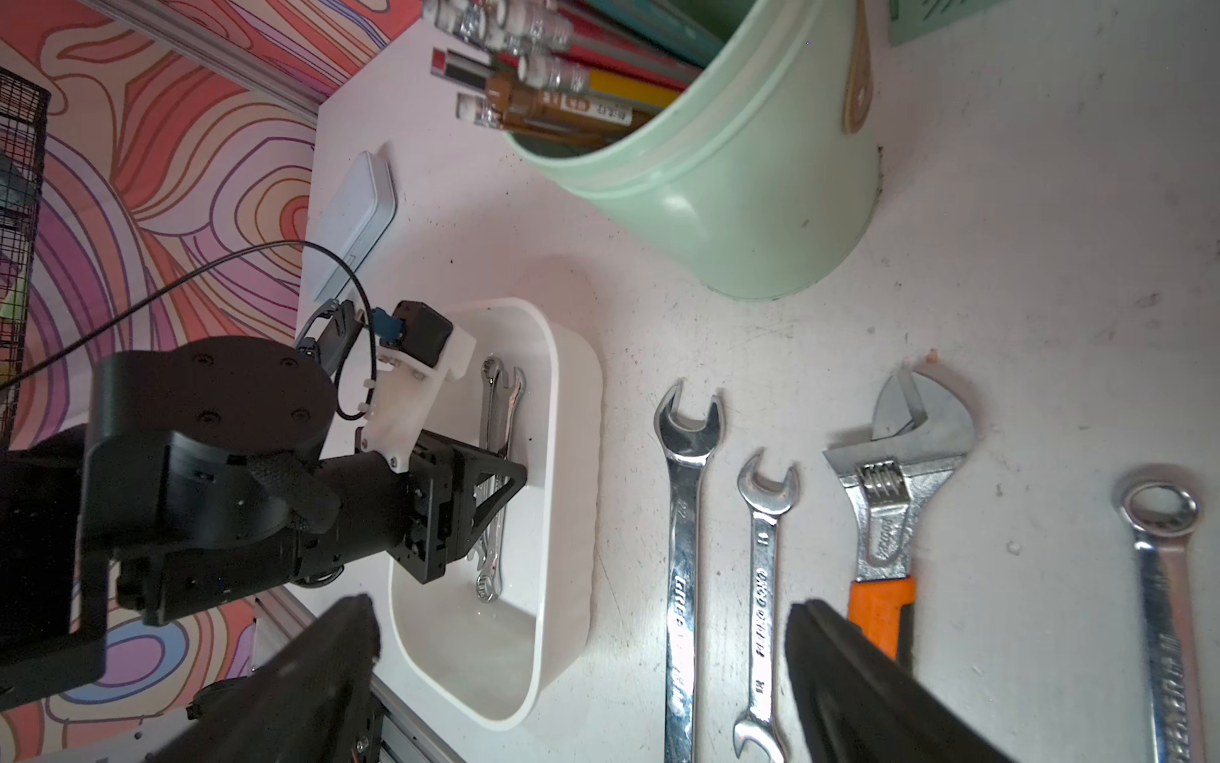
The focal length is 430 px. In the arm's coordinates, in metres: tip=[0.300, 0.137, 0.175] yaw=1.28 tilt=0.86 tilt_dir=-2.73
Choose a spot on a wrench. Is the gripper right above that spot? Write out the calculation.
Wrench: at (769, 496)
Spot straight below the gripper: (778, 528)
Error right in the picture: about -0.004 m
Error up in the picture: about 0.014 m
Picture right, in the arm's axes = (cos(yaw), sin(yaw)) = (cos(1.28), sin(1.28)) = (0.287, 0.958)
Picture up, in the arm's axes = (-sin(yaw), cos(yaw)) = (-0.958, 0.287)
Move = error right * picture right + error up * picture up = -0.004 * (0.287, 0.958) + 0.014 * (-0.958, 0.287) = (-0.015, 0.000) m
Target = tip + move = (0.300, 0.137) + (-0.015, 0.000) = (0.285, 0.137) m
Distance to move = sqrt((-0.015)^2 + 0.000^2) = 0.015 m
Lined up (within 0.02 m)? 0.015 < 0.02, so yes
